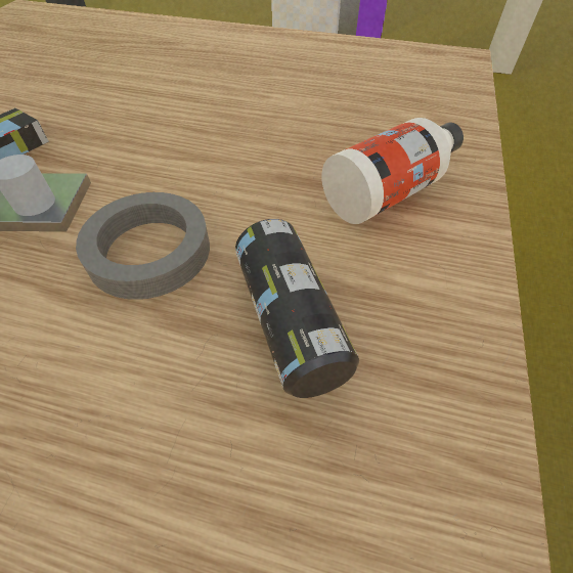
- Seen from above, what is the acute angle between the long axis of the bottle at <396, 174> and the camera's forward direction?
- 53 degrees
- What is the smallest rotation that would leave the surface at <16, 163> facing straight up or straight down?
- 0 degrees
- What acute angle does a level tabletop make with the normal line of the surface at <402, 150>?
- 63 degrees
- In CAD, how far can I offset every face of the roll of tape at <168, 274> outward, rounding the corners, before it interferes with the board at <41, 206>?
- 3 cm
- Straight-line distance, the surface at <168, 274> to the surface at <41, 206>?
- 16 cm
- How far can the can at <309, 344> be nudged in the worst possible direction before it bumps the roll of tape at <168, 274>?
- 3 cm
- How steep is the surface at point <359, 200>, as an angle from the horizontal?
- 90 degrees
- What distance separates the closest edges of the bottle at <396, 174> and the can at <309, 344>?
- 7 cm
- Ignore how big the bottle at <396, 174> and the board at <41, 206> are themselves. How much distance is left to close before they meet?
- 24 cm
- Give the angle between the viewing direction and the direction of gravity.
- 38 degrees
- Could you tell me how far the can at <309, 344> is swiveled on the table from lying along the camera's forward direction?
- 19 degrees
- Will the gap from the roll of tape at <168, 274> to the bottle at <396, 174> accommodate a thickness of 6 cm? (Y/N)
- Y
